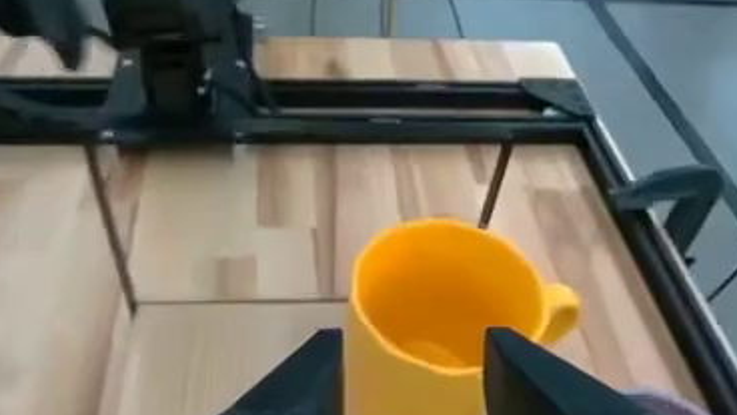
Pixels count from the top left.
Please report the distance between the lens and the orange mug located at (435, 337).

Roughly 36.2 centimetres.

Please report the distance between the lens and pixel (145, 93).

Roughly 55.3 centimetres.

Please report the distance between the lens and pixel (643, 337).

Roughly 45.6 centimetres.

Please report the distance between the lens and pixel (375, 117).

Roughly 60.4 centimetres.

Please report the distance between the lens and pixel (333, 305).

Roughly 40.0 centimetres.

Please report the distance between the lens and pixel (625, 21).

Roughly 265.0 centimetres.

